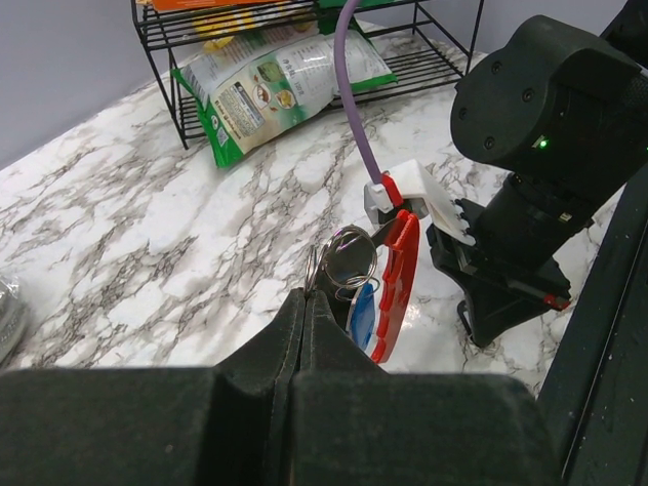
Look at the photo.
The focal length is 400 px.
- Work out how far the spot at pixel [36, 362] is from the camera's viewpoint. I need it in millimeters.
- About 379 millimeters
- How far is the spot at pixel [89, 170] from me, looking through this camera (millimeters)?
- About 550 millimeters
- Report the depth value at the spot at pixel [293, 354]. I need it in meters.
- About 0.087 meters
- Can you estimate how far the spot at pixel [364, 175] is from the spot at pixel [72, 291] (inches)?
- About 14.1 inches
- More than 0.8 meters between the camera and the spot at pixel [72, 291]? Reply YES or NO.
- NO
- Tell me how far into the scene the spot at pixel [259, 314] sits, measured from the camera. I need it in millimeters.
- About 397 millimeters
